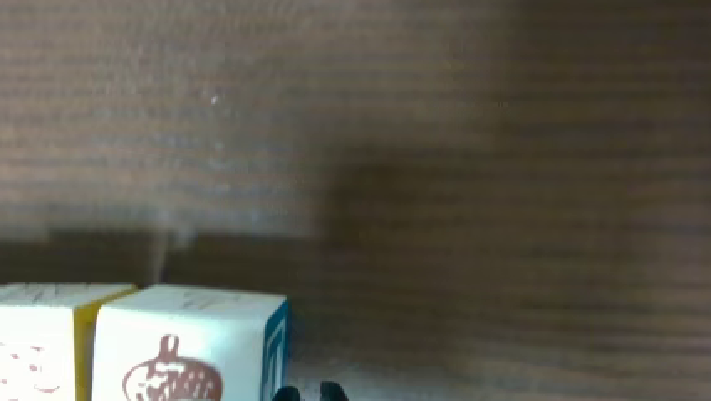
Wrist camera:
Q1. How far is pixel (664, 17) to pixel (67, 131), in cm? Number only.
A1. 13.1

Q2. Can you tell how far pixel (664, 17) is from the camera, in cm? Number only.
A2. 12.0

Q3. How far does pixel (215, 192) sit from pixel (376, 158), in cm? Number only.
A3. 3.6

Q4. Compute the depth of pixel (155, 153) in camera coordinates. Report lengths in cm. Number only.
A4. 12.0

